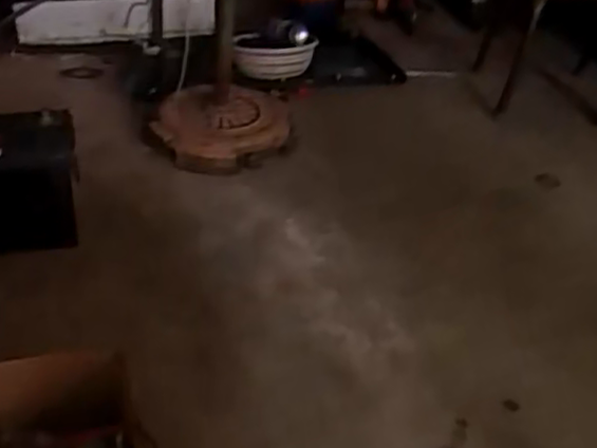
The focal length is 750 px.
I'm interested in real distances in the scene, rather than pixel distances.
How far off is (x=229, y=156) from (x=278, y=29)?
49.4 cm

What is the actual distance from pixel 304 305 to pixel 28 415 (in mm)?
508

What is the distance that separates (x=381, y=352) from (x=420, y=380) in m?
0.077

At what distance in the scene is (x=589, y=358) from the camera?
1325 mm

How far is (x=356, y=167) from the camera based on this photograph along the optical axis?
1.616 m

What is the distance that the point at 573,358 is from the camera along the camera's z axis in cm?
131.4

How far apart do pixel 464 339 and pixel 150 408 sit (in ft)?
1.807

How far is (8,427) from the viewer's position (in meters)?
1.019

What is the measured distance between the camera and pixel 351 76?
83.17 inches

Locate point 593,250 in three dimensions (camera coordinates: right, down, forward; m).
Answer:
(0.637, 0.058, 1.639)

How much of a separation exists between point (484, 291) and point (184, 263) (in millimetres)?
569

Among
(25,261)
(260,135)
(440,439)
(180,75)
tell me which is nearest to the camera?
(440,439)

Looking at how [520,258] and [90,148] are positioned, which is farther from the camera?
[90,148]

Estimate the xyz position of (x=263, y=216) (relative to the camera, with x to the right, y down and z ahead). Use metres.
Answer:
(-0.073, -0.017, 1.572)

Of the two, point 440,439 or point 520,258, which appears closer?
point 440,439

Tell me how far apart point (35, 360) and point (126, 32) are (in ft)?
4.553

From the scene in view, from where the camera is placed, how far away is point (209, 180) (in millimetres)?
1645

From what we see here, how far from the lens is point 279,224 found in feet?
5.034

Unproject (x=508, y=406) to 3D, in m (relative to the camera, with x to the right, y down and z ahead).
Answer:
(0.337, 0.292, 1.212)

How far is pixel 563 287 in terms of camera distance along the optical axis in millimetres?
1524

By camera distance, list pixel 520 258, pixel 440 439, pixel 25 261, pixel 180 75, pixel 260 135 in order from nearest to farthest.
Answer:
1. pixel 440 439
2. pixel 25 261
3. pixel 520 258
4. pixel 260 135
5. pixel 180 75

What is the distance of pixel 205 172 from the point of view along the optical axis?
165.3 centimetres

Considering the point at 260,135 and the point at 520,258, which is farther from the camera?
the point at 260,135
